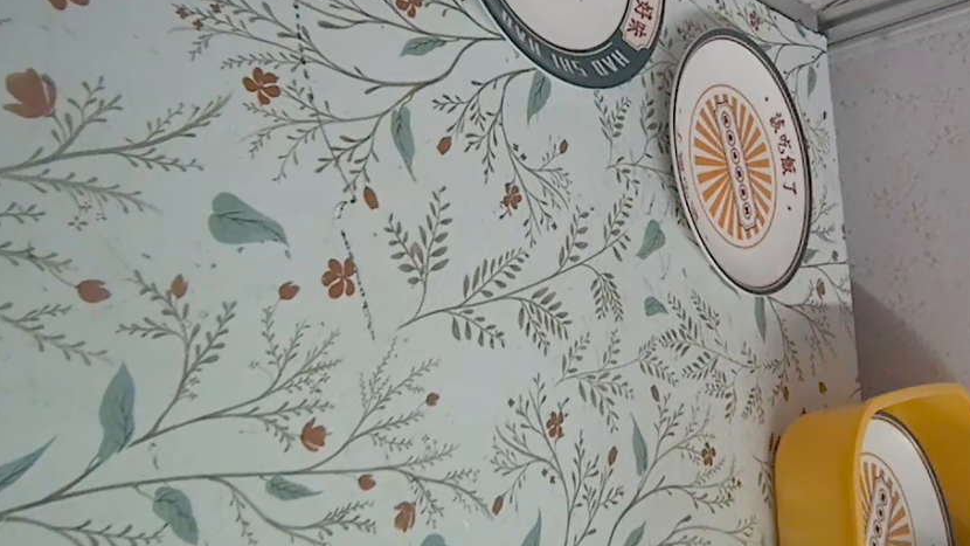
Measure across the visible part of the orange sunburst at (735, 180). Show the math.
Physical size: about 11.2 cm
Opposite edges: (725, 85), (742, 247)
Size in pixels = sqrt((742 - 725)^2 + (247 - 85)^2) = 163 px
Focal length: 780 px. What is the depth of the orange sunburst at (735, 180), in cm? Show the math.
Depth = focal length * physical size / size in pixels = 780 * 11.2 / 163 = 53.6 cm
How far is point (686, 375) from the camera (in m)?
0.50
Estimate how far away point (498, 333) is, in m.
0.39
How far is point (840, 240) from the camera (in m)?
0.69
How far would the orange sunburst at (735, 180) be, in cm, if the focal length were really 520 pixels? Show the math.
Depth = focal length * physical size / size in pixels = 520 * 11.2 / 163 = 35.7 cm
